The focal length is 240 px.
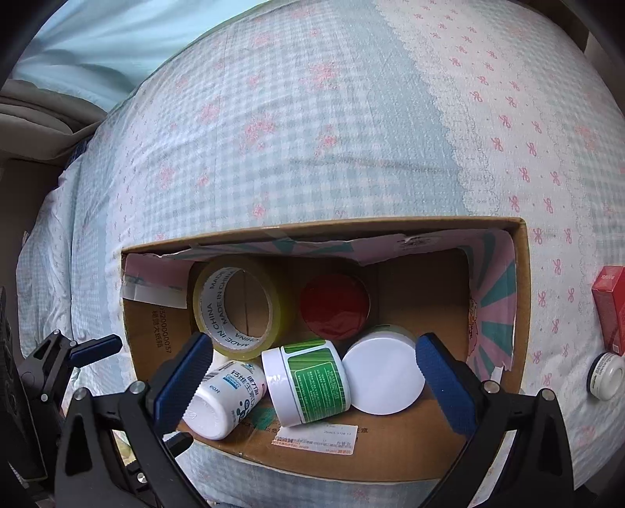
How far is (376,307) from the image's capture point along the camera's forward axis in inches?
7.95

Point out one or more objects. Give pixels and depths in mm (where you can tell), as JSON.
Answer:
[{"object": "small white pot", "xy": [606, 375]}, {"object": "jar", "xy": [309, 381], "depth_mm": 154}, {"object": "tin", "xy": [335, 305], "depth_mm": 178}, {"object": "box", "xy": [391, 457], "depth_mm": 124}, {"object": "tape roll", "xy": [234, 307], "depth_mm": 247}, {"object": "red carton", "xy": [609, 305]}]

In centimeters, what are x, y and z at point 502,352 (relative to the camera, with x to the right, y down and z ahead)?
(11.4, 5.1, 10.4)

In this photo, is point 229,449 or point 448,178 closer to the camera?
point 229,449

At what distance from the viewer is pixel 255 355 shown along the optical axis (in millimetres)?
198

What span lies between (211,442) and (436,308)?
0.741ft

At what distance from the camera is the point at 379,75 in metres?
0.19

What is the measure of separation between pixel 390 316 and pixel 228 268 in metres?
0.15

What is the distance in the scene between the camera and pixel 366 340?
0.17 m

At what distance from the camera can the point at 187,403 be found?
7.7 centimetres

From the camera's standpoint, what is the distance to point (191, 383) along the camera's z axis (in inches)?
3.29

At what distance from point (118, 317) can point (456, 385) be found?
0.51 m

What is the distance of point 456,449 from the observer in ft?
0.36

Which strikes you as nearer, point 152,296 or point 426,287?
point 426,287

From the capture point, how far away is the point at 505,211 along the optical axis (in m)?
0.16

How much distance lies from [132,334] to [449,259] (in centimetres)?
30.5

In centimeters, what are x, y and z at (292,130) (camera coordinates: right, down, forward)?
(-2.2, -14.7, 22.7)

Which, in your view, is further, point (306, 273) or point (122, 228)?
point (122, 228)
